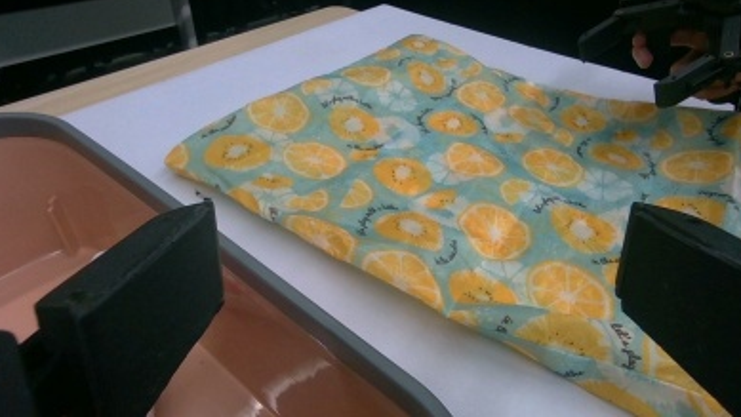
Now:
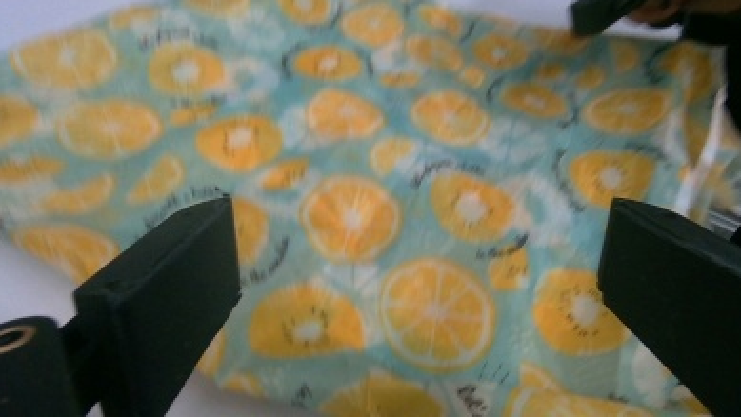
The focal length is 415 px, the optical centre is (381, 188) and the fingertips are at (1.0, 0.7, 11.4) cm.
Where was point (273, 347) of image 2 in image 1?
[469, 301]
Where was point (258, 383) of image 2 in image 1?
[474, 314]
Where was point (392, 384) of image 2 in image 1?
[565, 318]
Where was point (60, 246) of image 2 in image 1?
[321, 228]
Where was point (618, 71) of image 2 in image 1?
[685, 136]
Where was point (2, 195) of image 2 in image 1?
[269, 196]
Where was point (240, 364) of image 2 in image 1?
[453, 306]
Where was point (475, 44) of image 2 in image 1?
[562, 113]
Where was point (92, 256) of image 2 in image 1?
[343, 236]
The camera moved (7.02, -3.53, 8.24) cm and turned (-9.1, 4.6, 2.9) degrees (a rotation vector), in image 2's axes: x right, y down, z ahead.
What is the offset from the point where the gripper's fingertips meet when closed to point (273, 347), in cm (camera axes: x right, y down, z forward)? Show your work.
In image 1: (469, 301)
Lens distortion: small
Corrected for the turn = (469, 301) rotated by (9.1, -4.6, -2.9) degrees = (436, 228)
Disparity in x = 436 - 273 = 163 px
Pixels from centre = 436 - 381 = 55 px
Depth = (focal length * move right - pixels from centre * move ahead) / disparity = (415 * 7.02 - 55 * 8.24) / 163 = (2913.3 - 453.2) / 163 = 2460.1 / 163 = 15.1 cm
Right of the camera = (x - centre x) * depth / focal length = (273 - 381) * 15.1 / 415 = -3.9 cm
Down from the camera = (y - centre y) * depth / focal length = (347 - 188) * 15.1 / 415 = 5.8 cm
Offset = (right, down, depth) - fingertips = (-3.9, 5.8, 15.1) - (1.0, 0.7, 11.4) = (-4.9, 5.1, 3.7) cm
Is that point where the fingertips would close? no
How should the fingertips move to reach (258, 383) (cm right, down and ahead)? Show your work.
In image 1: (474, 314)
Lens distortion: small
Corrected for the turn = (474, 314) rotated by (9.1, -4.6, -2.9) degrees = (441, 240)
Disparity in x = 441 - 258 = 183 px
Pixels from centre = 441 - 381 = 60 px
Depth = (focal length * move right - pixels from centre * move ahead) / disparity = (415 * 7.02 - 60 * 8.24) / 183 = (2913.3 - 494.4) / 183 = 2418.9 / 183 = 13.2 cm
Right of the camera = (x - centre x) * depth / focal length = (258 - 381) * 13.2 / 415 = -3.9 cm
Down from the camera = (y - centre y) * depth / focal length = (383 - 188) * 13.2 / 415 = 6.2 cm
Offset = (right, down, depth) - fingertips = (-3.9, 6.2, 13.2) - (1.0, 0.7, 11.4) = (-4.9, 5.5, 1.8) cm
Is that point where the fingertips would close? no
